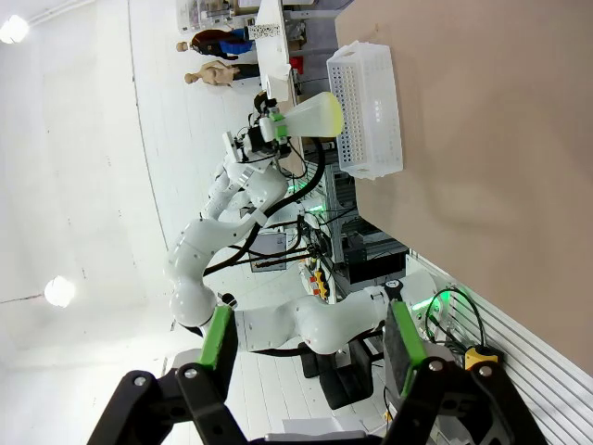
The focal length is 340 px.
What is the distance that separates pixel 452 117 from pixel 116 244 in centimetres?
443.4

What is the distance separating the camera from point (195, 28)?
11.469 feet

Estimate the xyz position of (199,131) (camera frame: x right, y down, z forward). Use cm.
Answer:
(-122.6, -119.1, 393.5)

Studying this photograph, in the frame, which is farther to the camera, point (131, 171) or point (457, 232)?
point (131, 171)

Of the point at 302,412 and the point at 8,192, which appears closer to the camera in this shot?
the point at 302,412

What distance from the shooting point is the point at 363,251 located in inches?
82.73

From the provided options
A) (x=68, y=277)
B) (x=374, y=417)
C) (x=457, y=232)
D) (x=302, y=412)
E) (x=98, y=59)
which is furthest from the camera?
(x=68, y=277)

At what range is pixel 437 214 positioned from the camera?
1.915ft

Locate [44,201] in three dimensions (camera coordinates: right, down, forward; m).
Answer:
(-3.380, -0.337, 3.565)

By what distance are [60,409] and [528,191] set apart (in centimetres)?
404.8

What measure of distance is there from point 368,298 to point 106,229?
13.453ft

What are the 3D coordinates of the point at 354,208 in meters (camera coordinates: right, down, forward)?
(0.336, -0.112, 1.978)

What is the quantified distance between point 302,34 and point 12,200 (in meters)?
4.52

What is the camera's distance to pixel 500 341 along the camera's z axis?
62.3cm

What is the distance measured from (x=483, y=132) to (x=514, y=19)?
0.17 m

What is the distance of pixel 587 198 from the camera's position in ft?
0.87

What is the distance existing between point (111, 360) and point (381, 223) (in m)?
3.81

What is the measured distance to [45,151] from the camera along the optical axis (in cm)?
341.2

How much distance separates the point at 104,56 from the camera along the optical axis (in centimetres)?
332.9

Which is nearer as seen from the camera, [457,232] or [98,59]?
[457,232]

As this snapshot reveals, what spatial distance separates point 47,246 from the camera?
3.71 meters

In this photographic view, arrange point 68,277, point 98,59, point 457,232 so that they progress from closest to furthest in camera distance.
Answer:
point 457,232
point 98,59
point 68,277

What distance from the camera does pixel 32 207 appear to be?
352.5cm
